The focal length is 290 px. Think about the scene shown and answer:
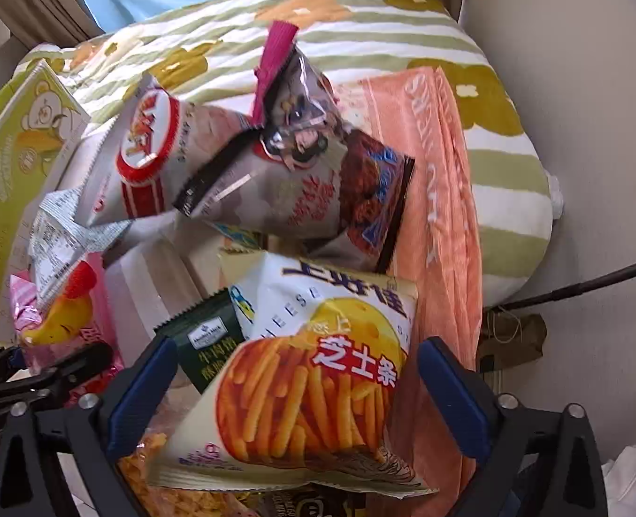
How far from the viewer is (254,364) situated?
8.4 centimetres

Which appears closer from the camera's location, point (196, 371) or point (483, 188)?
point (196, 371)

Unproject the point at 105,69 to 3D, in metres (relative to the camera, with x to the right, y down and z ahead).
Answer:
(-0.643, -0.597, 0.564)

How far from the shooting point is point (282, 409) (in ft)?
0.24

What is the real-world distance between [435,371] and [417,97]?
201mm

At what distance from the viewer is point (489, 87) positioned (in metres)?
0.41

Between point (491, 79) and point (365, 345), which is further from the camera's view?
point (491, 79)

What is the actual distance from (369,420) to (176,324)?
99mm

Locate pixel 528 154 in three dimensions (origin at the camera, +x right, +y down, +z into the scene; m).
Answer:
(0.343, -0.164, 0.351)

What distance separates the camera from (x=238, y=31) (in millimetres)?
538

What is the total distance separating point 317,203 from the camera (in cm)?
11.7

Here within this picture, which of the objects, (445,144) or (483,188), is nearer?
(445,144)

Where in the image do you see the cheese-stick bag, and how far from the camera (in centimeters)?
(309, 383), 7.9 centimeters

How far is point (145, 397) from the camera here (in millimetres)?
74

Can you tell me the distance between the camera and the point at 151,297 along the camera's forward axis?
0.444 feet

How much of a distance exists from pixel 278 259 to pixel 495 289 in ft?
1.23

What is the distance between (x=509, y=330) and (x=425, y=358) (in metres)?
0.53

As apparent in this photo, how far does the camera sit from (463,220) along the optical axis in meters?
0.13
